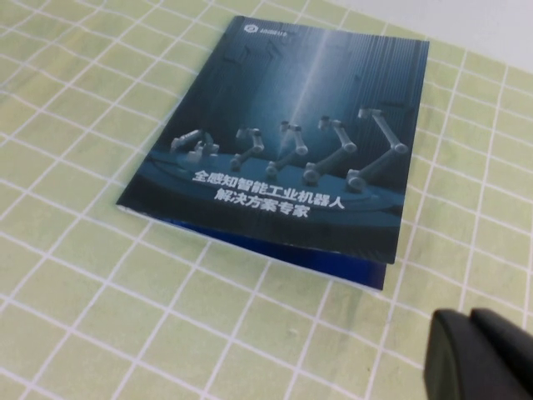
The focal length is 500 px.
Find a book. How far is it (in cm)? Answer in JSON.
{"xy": [280, 158], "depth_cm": 43.7}
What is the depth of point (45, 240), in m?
0.370
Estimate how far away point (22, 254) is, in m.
0.361
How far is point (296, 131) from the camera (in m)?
0.460
